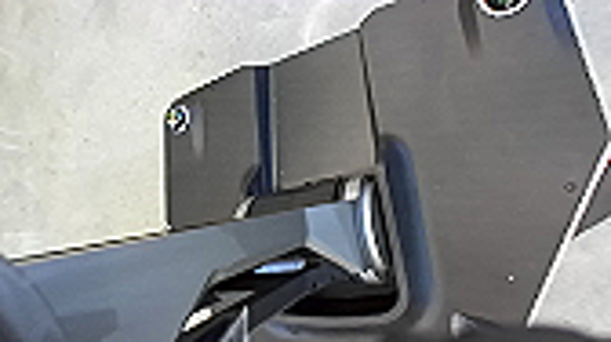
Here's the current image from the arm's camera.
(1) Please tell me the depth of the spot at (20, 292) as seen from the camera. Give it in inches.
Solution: Somewhere near 5in.
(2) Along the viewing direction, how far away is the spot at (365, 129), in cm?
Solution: I'd estimate 47cm.
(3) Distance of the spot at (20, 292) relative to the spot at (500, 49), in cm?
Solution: roughly 45cm
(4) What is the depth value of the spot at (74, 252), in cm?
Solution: It's about 14cm away.
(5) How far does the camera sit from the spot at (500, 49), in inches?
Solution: It's about 15in away.
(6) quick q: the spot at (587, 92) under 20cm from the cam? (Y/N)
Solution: N
